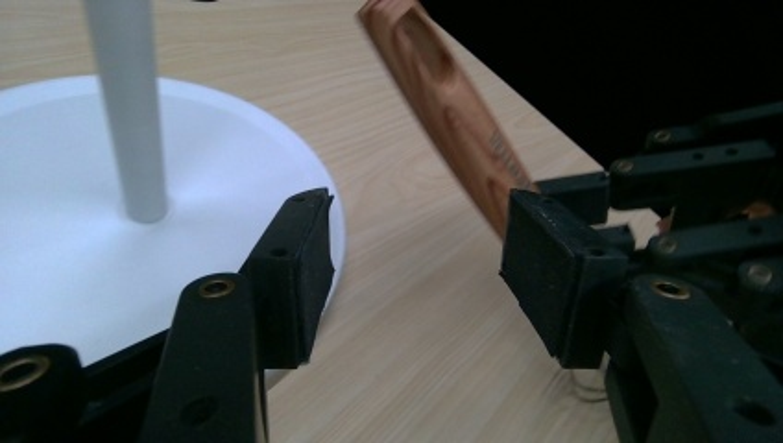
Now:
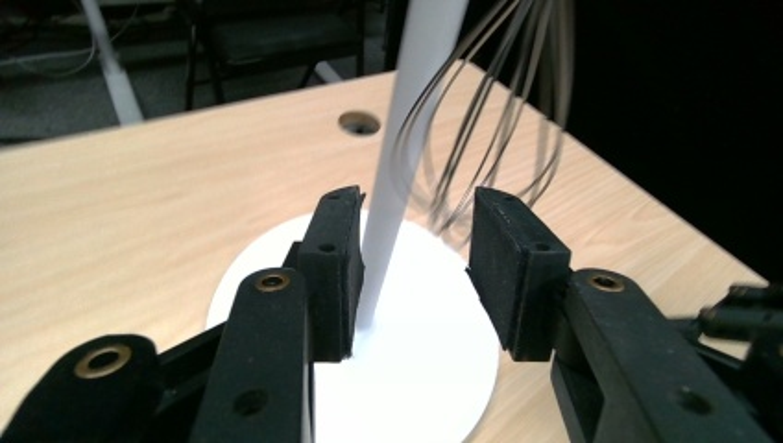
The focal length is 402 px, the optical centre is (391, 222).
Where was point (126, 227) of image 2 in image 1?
out of view
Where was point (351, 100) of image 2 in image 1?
out of view
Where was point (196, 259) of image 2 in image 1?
out of view
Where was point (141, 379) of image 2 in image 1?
on the gripper
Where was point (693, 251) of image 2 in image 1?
[570, 161]
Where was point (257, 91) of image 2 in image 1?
out of view
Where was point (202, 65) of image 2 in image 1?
out of view
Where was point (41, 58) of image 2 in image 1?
out of view
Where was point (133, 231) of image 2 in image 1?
out of view
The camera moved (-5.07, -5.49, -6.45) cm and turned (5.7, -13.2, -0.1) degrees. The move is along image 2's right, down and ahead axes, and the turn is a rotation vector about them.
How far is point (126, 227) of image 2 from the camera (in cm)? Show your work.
Match in image 1: out of view, so can't triangulate
Estimated depth: about 32.1 cm
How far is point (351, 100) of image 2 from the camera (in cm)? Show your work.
Match in image 1: out of view, so can't triangulate
Estimated depth: about 50.0 cm
